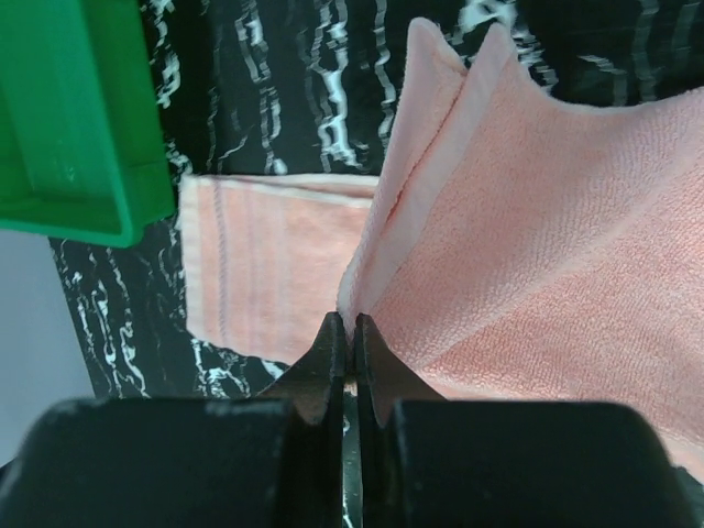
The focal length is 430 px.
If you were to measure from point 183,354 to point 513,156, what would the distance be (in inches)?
15.58

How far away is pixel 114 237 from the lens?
35.0cm

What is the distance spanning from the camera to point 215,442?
0.104 ft

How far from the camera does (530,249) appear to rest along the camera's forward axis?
0.722 feet

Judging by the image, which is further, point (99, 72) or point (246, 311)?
point (246, 311)

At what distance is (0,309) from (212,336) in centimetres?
29.8

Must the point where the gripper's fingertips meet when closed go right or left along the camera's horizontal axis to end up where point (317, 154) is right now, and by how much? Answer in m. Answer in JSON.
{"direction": "left", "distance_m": 0.027}

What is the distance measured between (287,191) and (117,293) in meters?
0.282

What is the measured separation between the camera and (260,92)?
1.043 ft

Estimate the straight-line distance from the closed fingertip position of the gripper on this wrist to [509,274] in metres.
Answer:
0.106

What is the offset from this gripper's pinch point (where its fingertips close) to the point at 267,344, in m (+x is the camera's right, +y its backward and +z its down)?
(-0.077, -0.235, 0.049)

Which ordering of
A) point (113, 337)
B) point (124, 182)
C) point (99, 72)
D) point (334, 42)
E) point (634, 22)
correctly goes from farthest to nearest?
1. point (113, 337)
2. point (124, 182)
3. point (99, 72)
4. point (334, 42)
5. point (634, 22)

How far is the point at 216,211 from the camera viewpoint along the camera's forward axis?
360 millimetres

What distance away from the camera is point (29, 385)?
1.823ft

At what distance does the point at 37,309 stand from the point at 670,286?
65.6cm

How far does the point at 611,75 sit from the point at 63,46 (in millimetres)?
443

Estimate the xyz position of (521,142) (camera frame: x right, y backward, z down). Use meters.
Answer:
(0.088, -0.227, -0.067)

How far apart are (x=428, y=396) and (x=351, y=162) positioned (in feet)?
0.812

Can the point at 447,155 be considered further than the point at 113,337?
No

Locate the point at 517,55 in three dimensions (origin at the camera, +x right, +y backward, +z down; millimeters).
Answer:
(90, -240, -120)

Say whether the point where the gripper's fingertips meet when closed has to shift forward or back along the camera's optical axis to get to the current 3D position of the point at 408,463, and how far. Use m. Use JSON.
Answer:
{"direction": "back", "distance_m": 0.117}

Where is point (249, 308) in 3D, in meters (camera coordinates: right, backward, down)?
(-0.094, -0.378, 0.035)

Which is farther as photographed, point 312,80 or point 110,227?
point 110,227

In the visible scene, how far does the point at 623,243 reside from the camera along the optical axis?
22.2cm

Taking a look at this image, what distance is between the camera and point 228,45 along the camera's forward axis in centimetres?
31.6

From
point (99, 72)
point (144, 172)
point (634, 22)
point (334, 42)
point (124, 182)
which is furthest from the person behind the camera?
point (144, 172)

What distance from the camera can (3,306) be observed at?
0.513 meters
